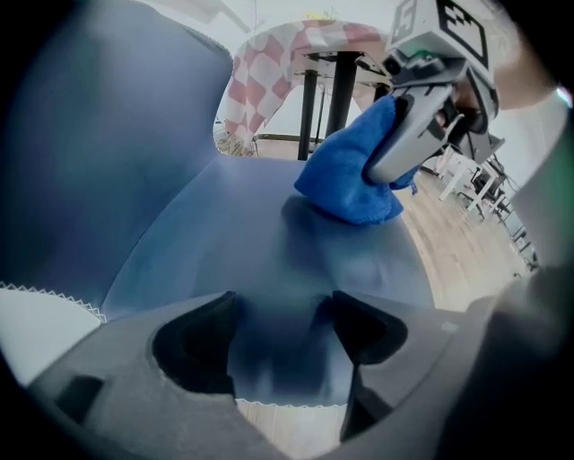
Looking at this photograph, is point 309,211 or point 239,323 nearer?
point 239,323

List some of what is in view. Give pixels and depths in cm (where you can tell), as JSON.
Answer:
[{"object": "black pedestal leg", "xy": [341, 84]}, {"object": "seat", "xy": [251, 234], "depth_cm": 14.6}, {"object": "cloth", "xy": [351, 179], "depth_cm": 11.6}]

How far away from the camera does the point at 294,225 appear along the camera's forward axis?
15.8cm

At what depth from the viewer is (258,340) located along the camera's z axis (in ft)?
0.268

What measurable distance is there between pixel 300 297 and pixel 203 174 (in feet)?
0.864

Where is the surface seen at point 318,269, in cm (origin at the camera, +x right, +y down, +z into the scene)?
(3.1, 4.0, 12.5)

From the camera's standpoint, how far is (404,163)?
3.35 inches

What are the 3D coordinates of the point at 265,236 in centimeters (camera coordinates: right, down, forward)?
(-2.3, 1.0, 14.6)

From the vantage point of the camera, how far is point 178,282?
0.103m

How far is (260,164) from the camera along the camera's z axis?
25.9 cm

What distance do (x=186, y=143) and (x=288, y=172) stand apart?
0.194 m

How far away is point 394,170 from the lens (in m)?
0.094

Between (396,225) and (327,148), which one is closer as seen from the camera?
(327,148)

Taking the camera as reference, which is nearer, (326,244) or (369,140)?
(369,140)

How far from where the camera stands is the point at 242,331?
0.089 m

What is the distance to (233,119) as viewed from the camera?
39.7 cm

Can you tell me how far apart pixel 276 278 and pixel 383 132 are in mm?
154
